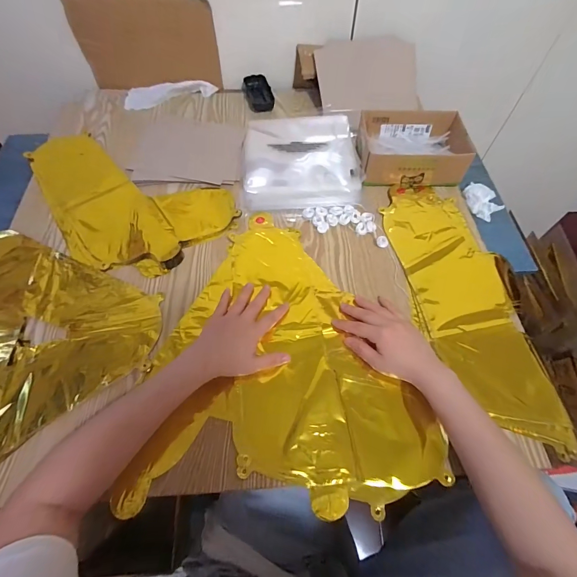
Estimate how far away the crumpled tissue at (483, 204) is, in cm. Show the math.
Opposite edges: (462, 190), (491, 219)
Actual size ≈ 7.4 cm
Apparent size = √((491 - 462)² + (219 - 190)²) = 41 px
Focal length ≈ 330 px
Distance from the camera = focal length × actual size / apparent size = 330 × 7.4 / 41 = 59.6 cm
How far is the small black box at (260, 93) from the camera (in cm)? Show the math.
Opposite edges: (258, 74), (258, 112)
Actual size ≈ 8.5 cm
Apparent size = 112 - 74 = 38 px
Distance from the camera = focal length × actual size / apparent size = 330 × 8.5 / 38 = 73.8 cm
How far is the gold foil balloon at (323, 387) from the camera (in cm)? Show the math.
Opposite edges: (115, 482), (452, 482)
Actual size ≈ 47.3 cm
Apparent size = 452 - 115 = 337 px
Distance from the camera = focal length × actual size / apparent size = 330 × 47.3 / 337 = 46.3 cm
